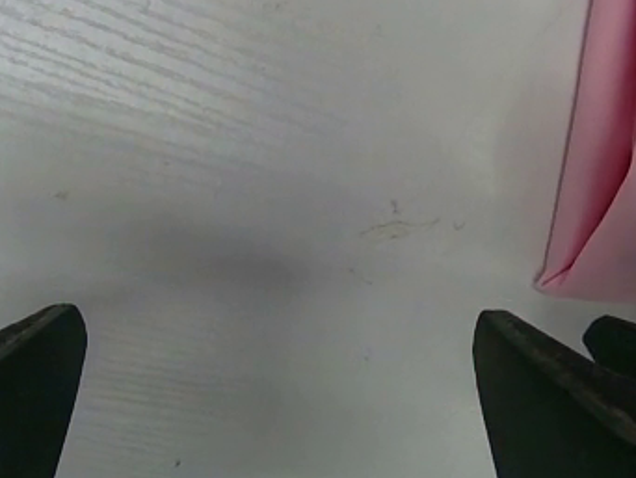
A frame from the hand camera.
Guess how far the spot at pixel (365, 216) is from the lens.
=> 24.2 centimeters
In this photo, does the spot at pixel (350, 473) lie less than 63 centimeters from the point the shot was taken from?
=> yes
If I'm looking through this camera, how far away is the spot at pixel (125, 118)?
=> 21.2 centimeters
Along the viewing direction, how far away is the spot at pixel (211, 305)?
=> 22.9 centimeters
Less than 16 centimeters from the camera: is that where the spot at pixel (138, 341) is?
=> no
